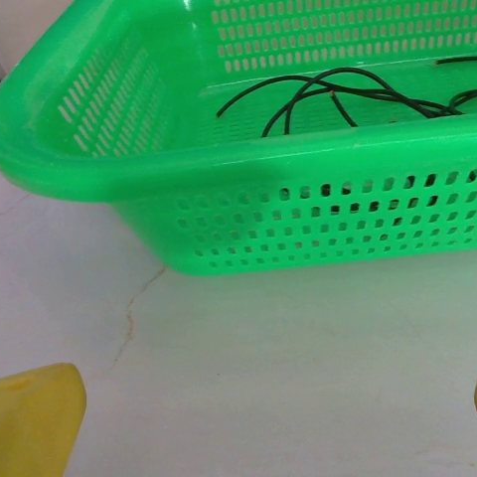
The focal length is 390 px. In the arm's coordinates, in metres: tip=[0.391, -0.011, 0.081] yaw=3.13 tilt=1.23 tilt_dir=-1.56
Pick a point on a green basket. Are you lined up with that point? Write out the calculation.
Green basket: pixel (102, 116)
Where the gripper would land if it went straight down: (292, 462)
Gap right in the picture ~ -0.086 m
Gap up in the picture ~ 0.140 m
Picture right, in the arm's axes = (cos(yaw), sin(yaw)) = (cos(3.13), sin(3.13)) = (-1.000, 0.012)
Picture up, in the arm's axes = (-sin(yaw), cos(yaw)) = (-0.012, -1.000)
Move = gap right * picture right + gap up * picture up = -0.086 * (-1.000, 0.012) + 0.140 * (-0.012, -1.000) = (0.084, -0.141) m
New position = tip + move = (0.391, -0.011) + (0.084, -0.141) = (0.475, -0.152) m
Distance to move = sqrt(0.084**2 + (-0.141)**2) = 0.164 m
Lined up (within 0.02 m)? 0.164 >= 0.02, so no
